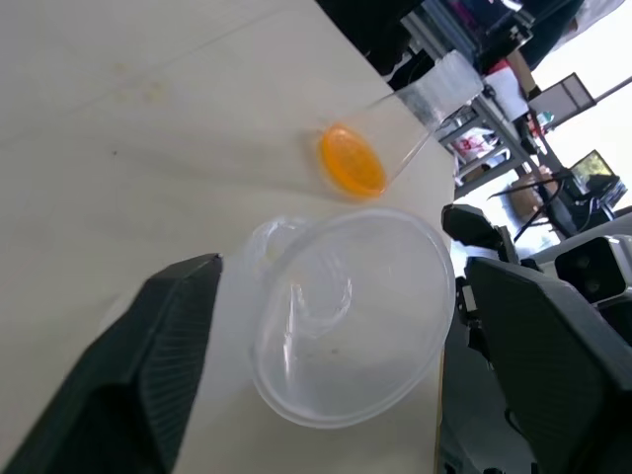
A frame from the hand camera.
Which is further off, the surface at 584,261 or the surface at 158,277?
the surface at 584,261
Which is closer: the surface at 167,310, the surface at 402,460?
the surface at 167,310
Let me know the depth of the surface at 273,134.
approximately 33.4 cm
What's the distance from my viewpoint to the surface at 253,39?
approximately 37.9 cm
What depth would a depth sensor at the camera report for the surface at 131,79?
approximately 26.3 cm
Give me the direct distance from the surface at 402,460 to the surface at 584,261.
approximately 17.1 cm
